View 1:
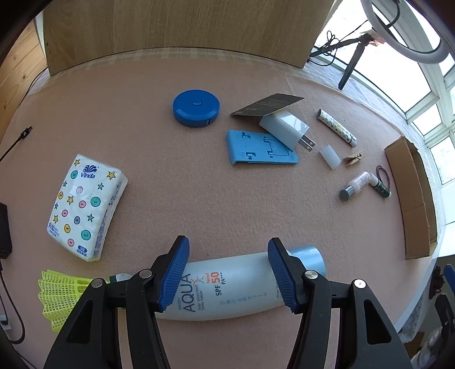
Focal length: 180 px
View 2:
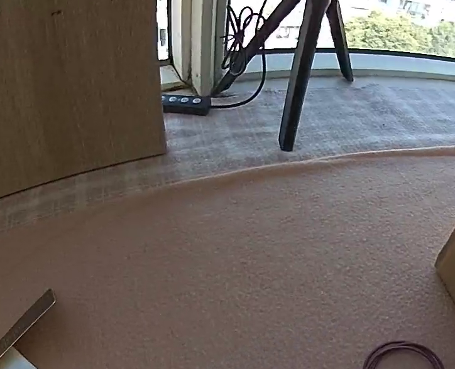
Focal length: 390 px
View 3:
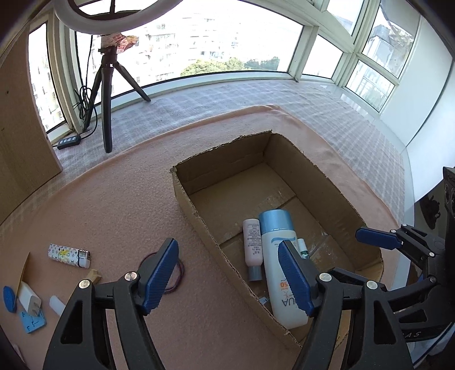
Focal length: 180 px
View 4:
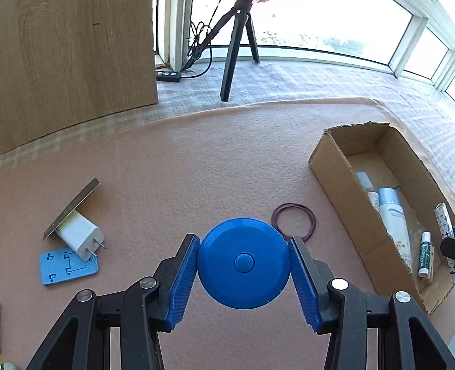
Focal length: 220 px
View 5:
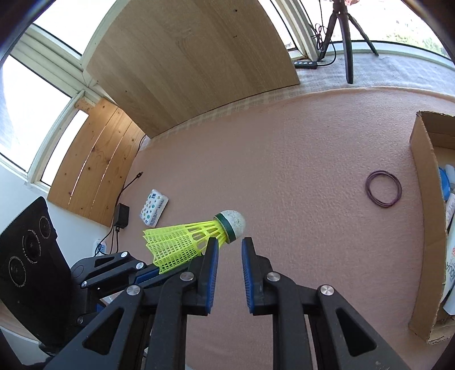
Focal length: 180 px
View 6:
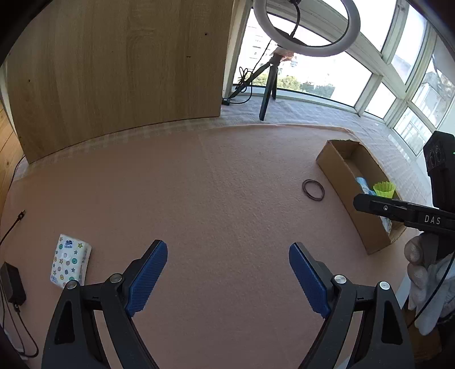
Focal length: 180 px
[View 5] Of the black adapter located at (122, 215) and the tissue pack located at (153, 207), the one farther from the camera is the black adapter.
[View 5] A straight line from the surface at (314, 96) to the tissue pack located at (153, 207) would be 395 millimeters long.
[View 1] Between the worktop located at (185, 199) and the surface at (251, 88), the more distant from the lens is the surface at (251, 88).
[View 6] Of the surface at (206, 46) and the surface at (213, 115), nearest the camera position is the surface at (206, 46).
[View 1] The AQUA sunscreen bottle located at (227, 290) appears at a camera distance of 102 millimeters.
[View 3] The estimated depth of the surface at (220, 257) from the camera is 153 millimeters.
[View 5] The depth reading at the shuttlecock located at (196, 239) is 124 millimeters.
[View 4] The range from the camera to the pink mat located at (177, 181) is 258 millimeters.
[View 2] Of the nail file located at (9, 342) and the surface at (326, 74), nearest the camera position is the nail file located at (9, 342).
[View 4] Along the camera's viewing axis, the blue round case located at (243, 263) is 102 millimeters out.
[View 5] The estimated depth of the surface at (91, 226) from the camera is 472 millimeters.
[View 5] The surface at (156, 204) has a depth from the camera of 348 millimeters.
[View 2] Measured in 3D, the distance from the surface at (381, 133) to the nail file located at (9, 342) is 389 millimeters.
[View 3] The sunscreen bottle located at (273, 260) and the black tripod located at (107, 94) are 355 millimeters apart.
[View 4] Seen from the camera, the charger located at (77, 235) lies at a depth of 177 millimeters.
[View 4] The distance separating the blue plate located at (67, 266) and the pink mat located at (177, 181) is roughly 162 millimeters.
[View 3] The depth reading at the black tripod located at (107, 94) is 210 millimeters.
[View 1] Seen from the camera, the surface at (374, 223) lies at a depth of 189 millimeters.
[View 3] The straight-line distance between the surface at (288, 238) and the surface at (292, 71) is 832 millimeters.
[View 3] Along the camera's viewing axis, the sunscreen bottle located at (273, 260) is 171 millimeters out.
